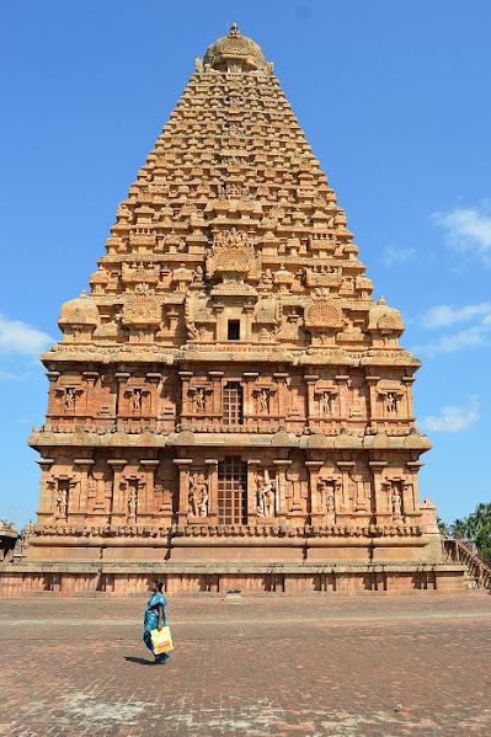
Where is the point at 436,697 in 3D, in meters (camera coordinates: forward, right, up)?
(9.37, 2.86, -4.93)

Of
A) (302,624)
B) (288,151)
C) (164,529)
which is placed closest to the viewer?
(302,624)

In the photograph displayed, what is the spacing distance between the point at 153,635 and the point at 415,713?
5.47 metres

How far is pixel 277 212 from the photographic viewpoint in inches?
1512

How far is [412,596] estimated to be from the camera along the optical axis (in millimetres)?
26138

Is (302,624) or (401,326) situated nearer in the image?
(302,624)

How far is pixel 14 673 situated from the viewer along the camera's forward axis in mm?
11039

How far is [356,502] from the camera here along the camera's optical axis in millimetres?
31355

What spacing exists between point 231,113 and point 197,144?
3.80m

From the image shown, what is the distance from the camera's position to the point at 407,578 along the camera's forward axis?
27.2 metres

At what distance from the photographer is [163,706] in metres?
8.86

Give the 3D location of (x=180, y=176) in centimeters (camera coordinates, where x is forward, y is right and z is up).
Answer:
(3999, -414, 1219)

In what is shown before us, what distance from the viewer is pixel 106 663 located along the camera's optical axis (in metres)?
12.0

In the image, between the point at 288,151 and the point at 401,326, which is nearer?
the point at 401,326

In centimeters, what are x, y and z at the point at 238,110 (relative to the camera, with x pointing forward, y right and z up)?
(4328, -51, 1776)

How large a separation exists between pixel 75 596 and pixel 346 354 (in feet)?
58.6

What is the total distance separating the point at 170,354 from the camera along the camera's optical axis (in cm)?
3319

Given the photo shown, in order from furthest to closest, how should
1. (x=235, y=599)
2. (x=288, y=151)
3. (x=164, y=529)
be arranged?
(x=288, y=151)
(x=164, y=529)
(x=235, y=599)

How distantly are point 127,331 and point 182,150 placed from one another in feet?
46.6

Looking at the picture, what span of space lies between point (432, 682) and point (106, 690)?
529 cm

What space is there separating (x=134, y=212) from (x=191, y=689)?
3275 centimetres

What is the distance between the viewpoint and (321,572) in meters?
26.2

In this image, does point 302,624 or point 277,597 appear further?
point 277,597
